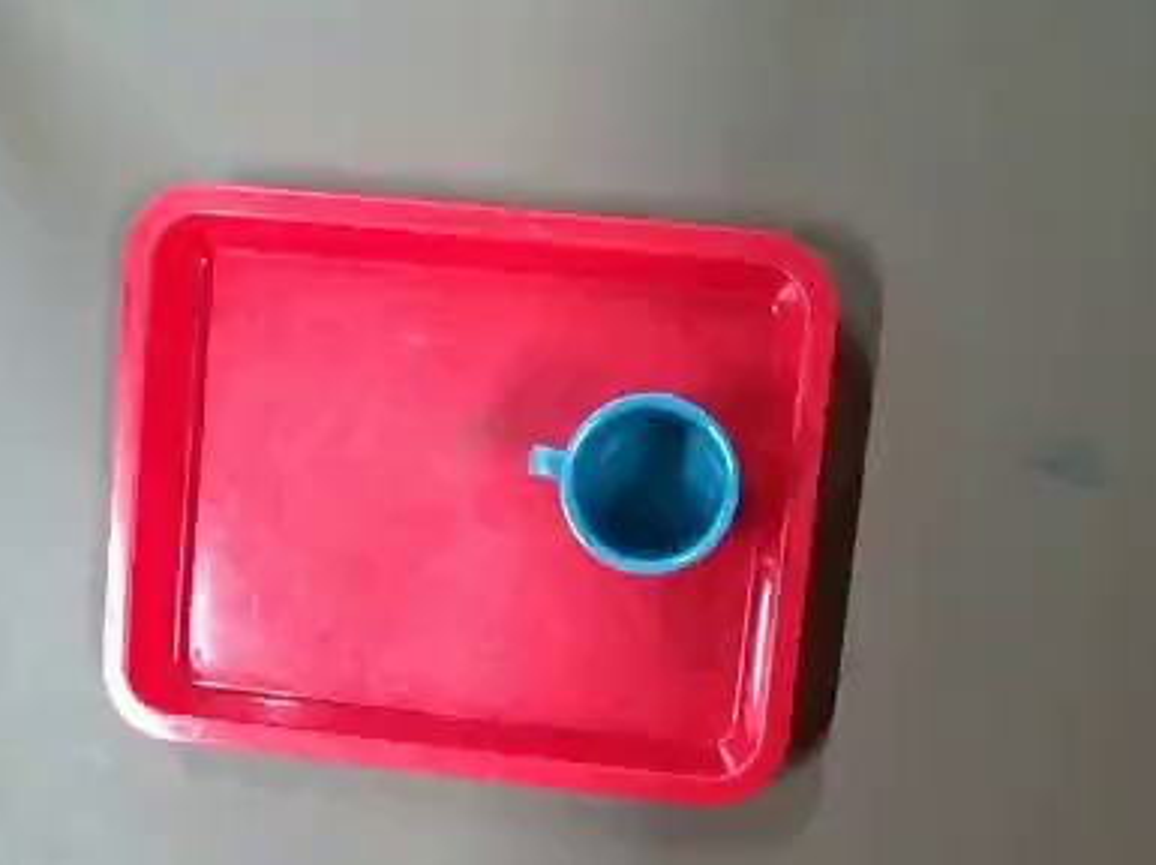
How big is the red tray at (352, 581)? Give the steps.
True size ≈ 33.1 cm
Edges: (116, 462), (813, 523)
Size in pixels = √((813 - 116)² + (523 - 462)²) = 700 px
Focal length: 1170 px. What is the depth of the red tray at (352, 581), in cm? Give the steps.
Depth = focal length × true size / size in pixels = 1170 × 33.1 / 700 = 55.3 cm
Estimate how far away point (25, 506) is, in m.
0.587
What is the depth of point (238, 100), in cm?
56.1
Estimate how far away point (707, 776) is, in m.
0.549
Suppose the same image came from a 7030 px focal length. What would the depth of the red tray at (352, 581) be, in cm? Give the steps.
Depth = focal length × true size / size in pixels = 7030 × 33.1 / 700 = 332.4 cm
